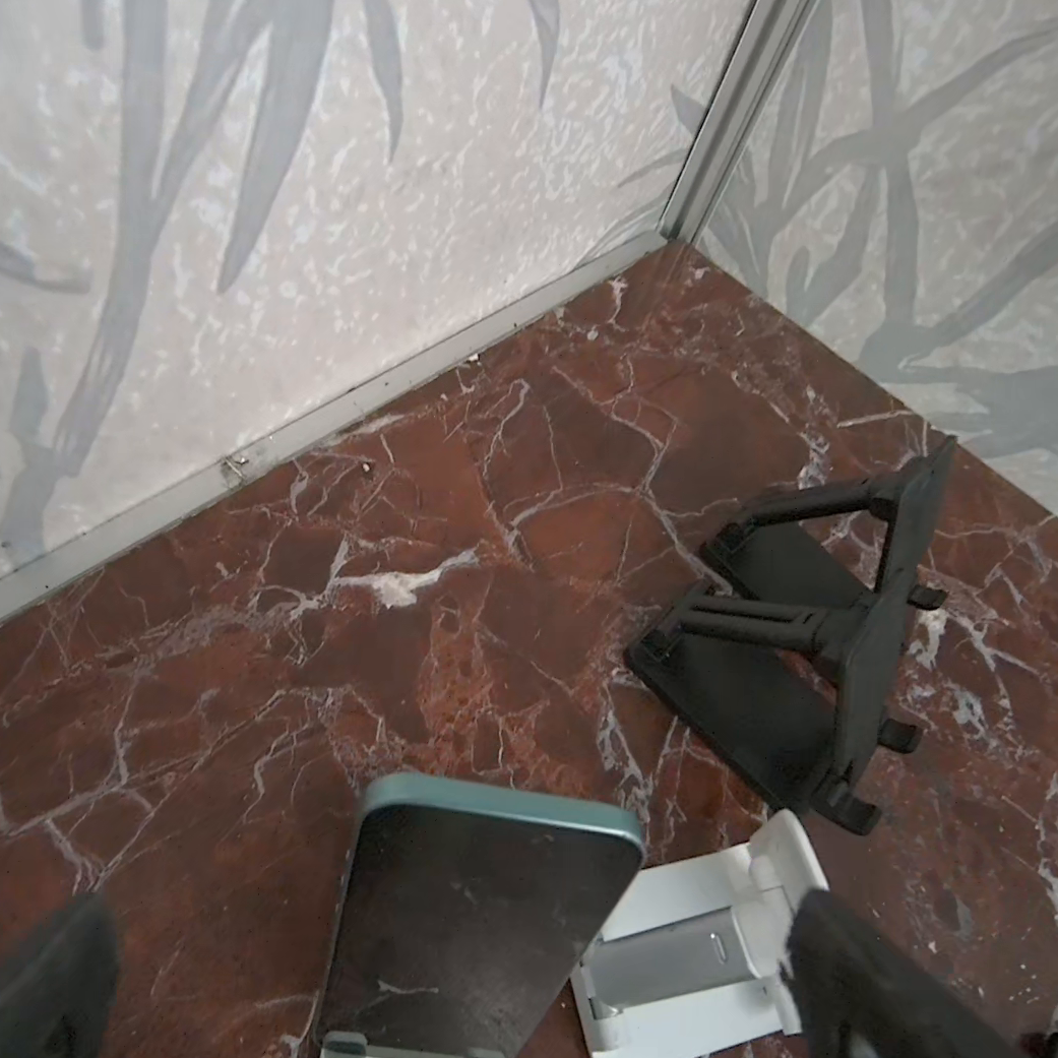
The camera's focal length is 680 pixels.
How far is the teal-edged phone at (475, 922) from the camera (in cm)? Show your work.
True size: about 6.8 cm
Opposite edges: (341, 901), (590, 941)
Size in pixels = sqrt((590 - 341)^2 + (941 - 901)^2) = 252 px
Distance from the camera = focal length * true size / size in pixels = 680 * 6.8 / 252 = 18.3 cm
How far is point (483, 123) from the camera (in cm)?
40.8
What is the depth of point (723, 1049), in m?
0.286
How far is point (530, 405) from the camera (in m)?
0.470
